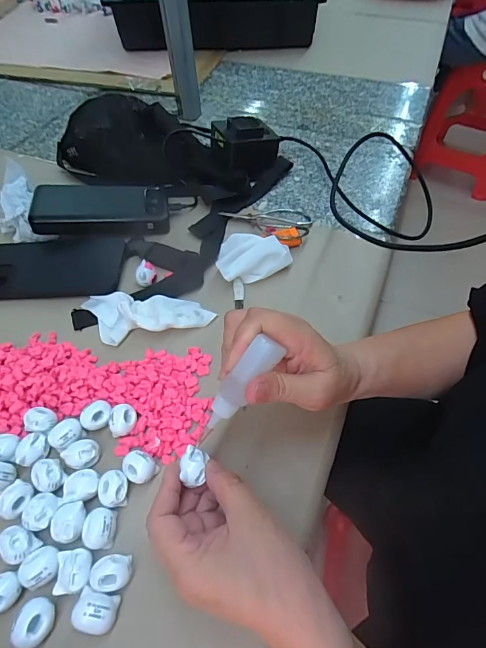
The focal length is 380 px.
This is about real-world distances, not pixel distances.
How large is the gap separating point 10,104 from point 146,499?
2.600ft

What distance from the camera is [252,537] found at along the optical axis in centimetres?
22.6

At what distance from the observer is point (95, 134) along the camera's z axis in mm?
584

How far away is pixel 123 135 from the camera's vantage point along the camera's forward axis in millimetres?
521

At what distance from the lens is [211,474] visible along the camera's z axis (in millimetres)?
260

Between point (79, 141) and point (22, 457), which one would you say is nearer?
point (22, 457)

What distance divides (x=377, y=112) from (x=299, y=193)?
0.295 m

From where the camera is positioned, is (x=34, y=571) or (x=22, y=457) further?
(x=22, y=457)

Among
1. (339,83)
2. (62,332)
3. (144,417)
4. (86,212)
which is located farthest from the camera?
(339,83)

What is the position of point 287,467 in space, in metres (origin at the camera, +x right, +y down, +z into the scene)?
(0.036, 0.113, 0.298)

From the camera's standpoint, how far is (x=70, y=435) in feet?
1.025

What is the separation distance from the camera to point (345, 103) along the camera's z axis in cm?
70.5

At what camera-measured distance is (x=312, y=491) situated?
28.9cm

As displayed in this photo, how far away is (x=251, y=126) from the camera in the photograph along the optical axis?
1.697 ft

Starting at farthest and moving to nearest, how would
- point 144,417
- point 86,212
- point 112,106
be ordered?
point 112,106 → point 86,212 → point 144,417

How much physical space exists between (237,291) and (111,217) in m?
0.183

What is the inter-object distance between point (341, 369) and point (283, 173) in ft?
1.235

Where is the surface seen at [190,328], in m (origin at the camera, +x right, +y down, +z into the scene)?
(-0.051, 0.005, 0.384)

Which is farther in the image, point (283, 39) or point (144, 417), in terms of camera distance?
point (283, 39)

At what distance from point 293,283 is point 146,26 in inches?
29.10

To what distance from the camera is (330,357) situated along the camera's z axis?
26.3cm

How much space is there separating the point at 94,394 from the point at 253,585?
21.0 cm

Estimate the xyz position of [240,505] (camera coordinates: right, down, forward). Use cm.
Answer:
(-0.1, 11.5, 24.0)
